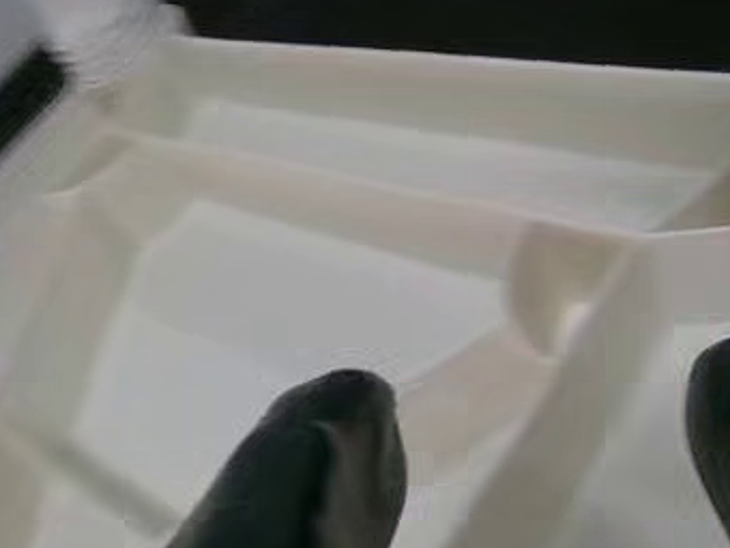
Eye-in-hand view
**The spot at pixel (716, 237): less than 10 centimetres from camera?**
Nope.

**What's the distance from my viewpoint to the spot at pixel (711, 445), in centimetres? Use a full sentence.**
Measured from the camera, the spot at pixel (711, 445) is 8.9 centimetres away.

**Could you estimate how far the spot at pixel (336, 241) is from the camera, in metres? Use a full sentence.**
The distance between the lens and the spot at pixel (336, 241) is 0.249 metres.

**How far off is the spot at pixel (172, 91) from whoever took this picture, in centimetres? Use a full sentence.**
The spot at pixel (172, 91) sits 36.9 centimetres from the camera.

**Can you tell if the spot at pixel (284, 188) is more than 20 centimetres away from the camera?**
Yep.

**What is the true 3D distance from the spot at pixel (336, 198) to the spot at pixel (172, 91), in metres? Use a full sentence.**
The Euclidean distance from the spot at pixel (336, 198) to the spot at pixel (172, 91) measures 0.153 metres.

